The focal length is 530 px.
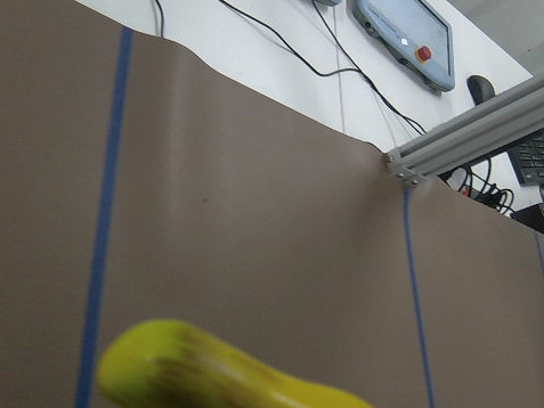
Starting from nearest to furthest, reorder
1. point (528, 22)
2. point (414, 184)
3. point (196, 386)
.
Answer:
1. point (196, 386)
2. point (414, 184)
3. point (528, 22)

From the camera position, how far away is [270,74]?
792mm

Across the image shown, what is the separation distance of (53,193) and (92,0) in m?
0.32

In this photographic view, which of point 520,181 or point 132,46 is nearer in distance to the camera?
point 132,46

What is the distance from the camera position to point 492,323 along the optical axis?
29.49 inches

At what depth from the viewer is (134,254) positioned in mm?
433

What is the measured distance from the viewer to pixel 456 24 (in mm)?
1340

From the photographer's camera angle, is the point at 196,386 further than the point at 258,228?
No

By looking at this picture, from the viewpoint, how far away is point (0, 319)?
1.174ft

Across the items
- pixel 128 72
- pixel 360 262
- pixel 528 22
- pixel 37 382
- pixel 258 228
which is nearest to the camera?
pixel 37 382

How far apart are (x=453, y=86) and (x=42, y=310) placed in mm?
990

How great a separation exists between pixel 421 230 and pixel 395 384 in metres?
0.22

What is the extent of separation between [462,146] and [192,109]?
0.34 metres

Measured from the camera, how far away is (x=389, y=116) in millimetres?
970

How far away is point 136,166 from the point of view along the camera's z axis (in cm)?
46.1

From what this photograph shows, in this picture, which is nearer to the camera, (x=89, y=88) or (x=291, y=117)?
(x=89, y=88)

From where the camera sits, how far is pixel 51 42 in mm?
450

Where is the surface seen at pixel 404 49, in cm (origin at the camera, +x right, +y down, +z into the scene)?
(26.3, -30.8, 103.8)

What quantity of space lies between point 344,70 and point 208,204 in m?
0.53

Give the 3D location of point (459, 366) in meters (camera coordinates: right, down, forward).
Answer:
(0.237, 0.207, 0.659)

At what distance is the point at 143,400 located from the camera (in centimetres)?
16.6

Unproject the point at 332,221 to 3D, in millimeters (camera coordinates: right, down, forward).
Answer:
(69, 20, 598)

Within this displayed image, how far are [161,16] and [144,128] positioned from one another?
0.27 metres
